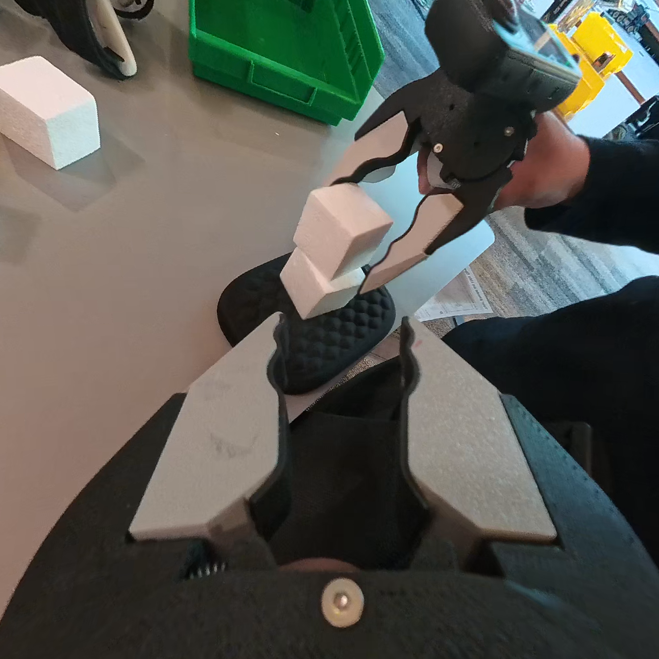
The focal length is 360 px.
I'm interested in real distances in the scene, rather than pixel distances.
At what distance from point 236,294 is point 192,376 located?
0.265 feet

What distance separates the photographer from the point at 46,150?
0.31 metres

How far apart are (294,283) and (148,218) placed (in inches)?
5.65

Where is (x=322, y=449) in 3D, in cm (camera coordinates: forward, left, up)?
(28.0, 0.5, -9.6)

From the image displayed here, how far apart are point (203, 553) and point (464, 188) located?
0.841 feet

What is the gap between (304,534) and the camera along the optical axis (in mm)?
244

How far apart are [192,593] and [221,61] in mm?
499

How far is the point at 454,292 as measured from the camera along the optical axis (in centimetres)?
82.3

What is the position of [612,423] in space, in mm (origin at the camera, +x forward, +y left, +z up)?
(187, -156, -52)

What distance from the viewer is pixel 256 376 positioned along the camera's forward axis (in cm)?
9.9

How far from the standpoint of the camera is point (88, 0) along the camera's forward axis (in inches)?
14.32

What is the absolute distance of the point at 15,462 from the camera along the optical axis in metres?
0.23

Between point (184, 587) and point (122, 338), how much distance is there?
0.27 meters

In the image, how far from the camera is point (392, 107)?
26.5cm

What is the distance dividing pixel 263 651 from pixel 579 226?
387mm

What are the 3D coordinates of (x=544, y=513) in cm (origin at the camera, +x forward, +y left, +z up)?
(6.1, -3.9, -3.4)

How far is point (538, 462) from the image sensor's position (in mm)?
71

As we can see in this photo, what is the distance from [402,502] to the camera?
0.236ft
